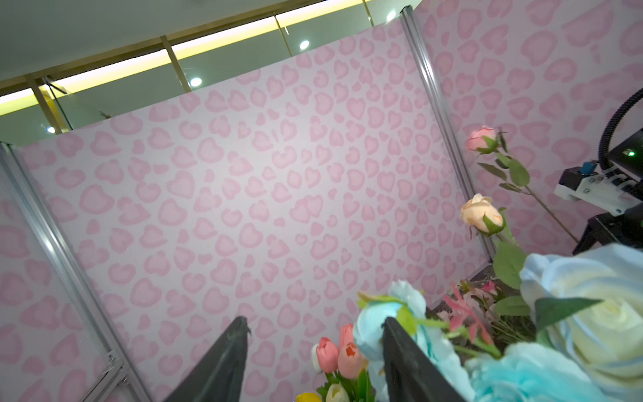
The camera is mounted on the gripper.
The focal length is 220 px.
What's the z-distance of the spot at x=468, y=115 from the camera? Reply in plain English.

It's 771mm away.

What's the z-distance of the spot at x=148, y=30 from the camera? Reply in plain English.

It's 1712mm away.

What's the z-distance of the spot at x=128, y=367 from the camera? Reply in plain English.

It's 557mm away.

